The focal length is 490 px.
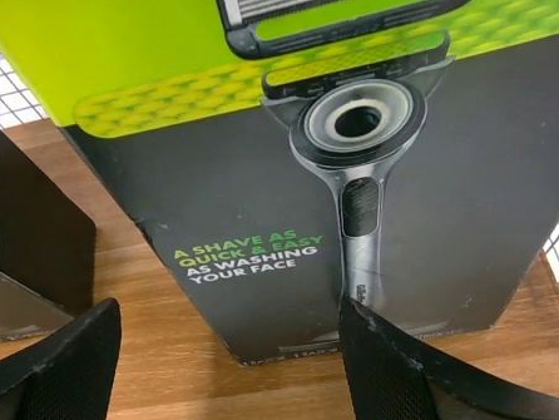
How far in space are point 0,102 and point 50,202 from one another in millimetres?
126

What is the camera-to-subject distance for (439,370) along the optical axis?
0.303 ft

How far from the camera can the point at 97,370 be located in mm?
119

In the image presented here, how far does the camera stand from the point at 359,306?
0.139 metres

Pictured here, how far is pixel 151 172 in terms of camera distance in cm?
8.9

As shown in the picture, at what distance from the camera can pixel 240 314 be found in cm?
14.8

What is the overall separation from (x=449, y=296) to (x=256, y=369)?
0.081 m

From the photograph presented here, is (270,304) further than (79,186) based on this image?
No

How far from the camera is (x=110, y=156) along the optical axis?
85 millimetres

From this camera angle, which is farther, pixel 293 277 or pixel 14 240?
pixel 14 240

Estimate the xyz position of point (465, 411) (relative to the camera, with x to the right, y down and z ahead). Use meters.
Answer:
(0.028, 0.030, 0.073)

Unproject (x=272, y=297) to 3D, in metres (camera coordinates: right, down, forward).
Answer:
(-0.002, 0.025, 0.139)

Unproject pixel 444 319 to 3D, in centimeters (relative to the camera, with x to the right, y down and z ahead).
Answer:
(5.6, 3.8, 17.1)

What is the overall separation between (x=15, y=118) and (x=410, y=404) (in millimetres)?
279

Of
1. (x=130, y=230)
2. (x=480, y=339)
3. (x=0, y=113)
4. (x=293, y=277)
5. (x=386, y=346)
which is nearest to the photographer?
(x=386, y=346)

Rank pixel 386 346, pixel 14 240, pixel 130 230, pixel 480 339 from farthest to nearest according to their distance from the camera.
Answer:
1. pixel 130 230
2. pixel 480 339
3. pixel 14 240
4. pixel 386 346

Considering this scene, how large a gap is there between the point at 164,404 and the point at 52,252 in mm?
77

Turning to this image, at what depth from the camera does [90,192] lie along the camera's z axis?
0.248m

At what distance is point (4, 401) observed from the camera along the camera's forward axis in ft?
0.237

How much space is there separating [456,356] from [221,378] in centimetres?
9.1

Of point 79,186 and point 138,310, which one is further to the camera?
point 79,186

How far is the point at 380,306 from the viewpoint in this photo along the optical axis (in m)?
0.156

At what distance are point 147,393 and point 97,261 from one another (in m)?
0.069
